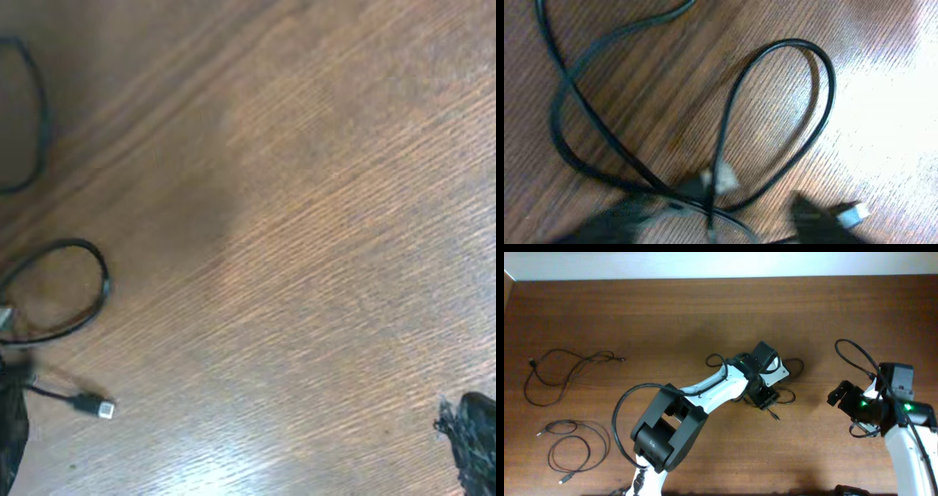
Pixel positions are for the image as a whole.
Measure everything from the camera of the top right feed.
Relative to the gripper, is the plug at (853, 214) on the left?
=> No.
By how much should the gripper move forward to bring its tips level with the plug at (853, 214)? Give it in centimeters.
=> I'd say 1.7 cm.
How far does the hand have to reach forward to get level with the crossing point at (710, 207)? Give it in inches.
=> Around 0.3 in forward.
